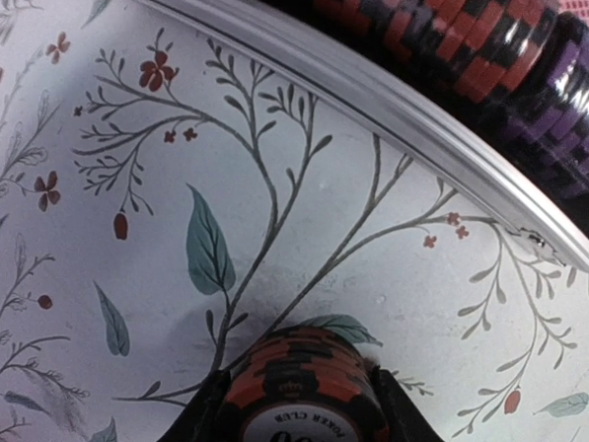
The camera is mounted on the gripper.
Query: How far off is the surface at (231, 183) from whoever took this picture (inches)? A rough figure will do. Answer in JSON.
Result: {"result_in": 4}
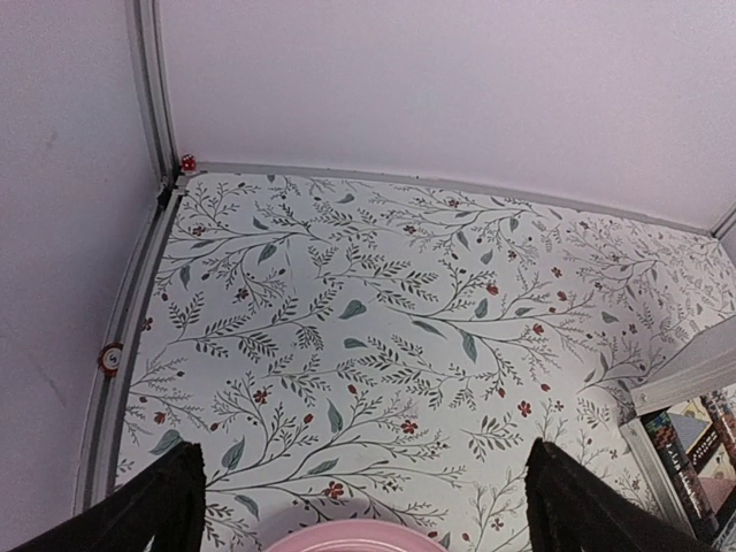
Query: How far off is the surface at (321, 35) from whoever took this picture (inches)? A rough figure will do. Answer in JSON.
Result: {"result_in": 16}
